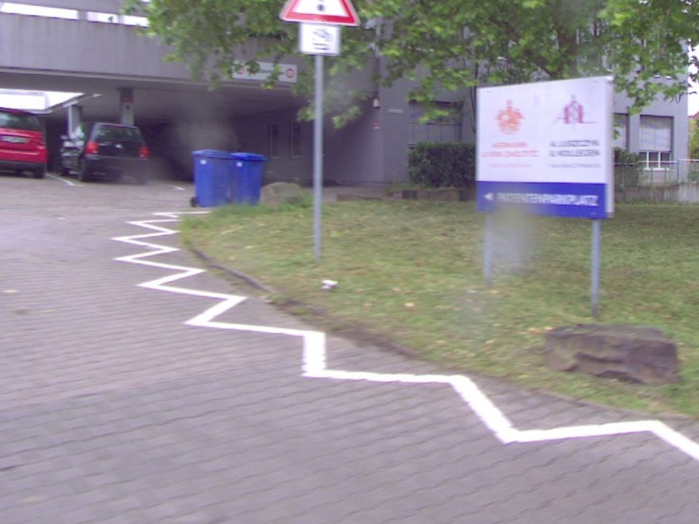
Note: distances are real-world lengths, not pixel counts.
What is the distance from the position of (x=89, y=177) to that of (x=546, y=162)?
51.8 feet

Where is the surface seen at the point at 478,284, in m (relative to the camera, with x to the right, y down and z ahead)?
(1.28, 0.22, 7.54)

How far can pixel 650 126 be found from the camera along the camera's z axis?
31205mm

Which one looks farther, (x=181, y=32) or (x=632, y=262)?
(x=181, y=32)

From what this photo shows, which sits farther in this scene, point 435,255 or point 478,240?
point 478,240

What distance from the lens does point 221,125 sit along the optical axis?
36.5m

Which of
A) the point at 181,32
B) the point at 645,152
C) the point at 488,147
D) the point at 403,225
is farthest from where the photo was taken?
the point at 645,152

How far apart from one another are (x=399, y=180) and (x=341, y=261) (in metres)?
13.6

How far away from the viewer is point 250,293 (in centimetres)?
737

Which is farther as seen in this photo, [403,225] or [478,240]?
[403,225]

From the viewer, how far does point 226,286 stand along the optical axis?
7671mm

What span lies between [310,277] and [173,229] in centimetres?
396

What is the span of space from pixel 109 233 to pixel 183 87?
46.6 feet

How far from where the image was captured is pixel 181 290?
7.40 metres

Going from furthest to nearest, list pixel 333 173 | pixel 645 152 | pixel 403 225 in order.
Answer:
pixel 645 152 > pixel 333 173 > pixel 403 225

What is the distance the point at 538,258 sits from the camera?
9.83 meters

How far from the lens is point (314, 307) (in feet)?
22.5

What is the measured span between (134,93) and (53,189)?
32.2 ft

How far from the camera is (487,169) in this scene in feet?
24.7

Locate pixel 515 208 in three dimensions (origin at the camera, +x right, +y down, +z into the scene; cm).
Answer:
(162, -50, 738)

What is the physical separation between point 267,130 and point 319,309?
26.1m

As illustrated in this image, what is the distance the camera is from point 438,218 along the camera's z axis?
12824mm

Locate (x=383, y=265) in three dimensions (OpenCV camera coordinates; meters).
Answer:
(0.38, 0.03, 8.35)
